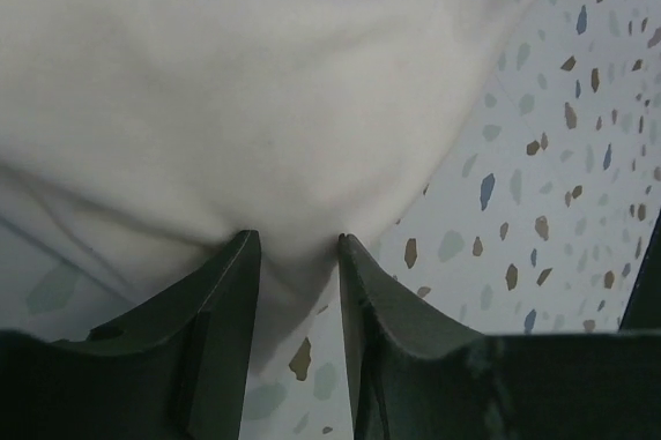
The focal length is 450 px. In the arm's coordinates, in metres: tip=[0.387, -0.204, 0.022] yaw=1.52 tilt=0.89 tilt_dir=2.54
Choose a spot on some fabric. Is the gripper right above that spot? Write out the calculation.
Fabric: pixel (184, 67)
Where the gripper would land: (284, 234)
Gap right in the picture ≈ -0.034 m
Gap up in the picture ≈ 0.055 m
Picture right, in the arm's axes = (cos(yaw), sin(yaw)) = (cos(1.52), sin(1.52)) = (0.051, 0.999)
Picture up, in the arm's axes = (-sin(yaw), cos(yaw)) = (-0.999, 0.051)
Move = gap right × picture right + gap up × picture up = -0.034 × (0.051, 0.999) + 0.055 × (-0.999, 0.051) = (-0.057, -0.031) m
New position = tip + move = (0.387, -0.204) + (-0.057, -0.031) = (0.330, -0.235) m
Distance to move = √((-0.057)² + (-0.031)²) = 0.065 m
Lined up (within 0.02 m)? 0.065 ≥ 0.02, so no
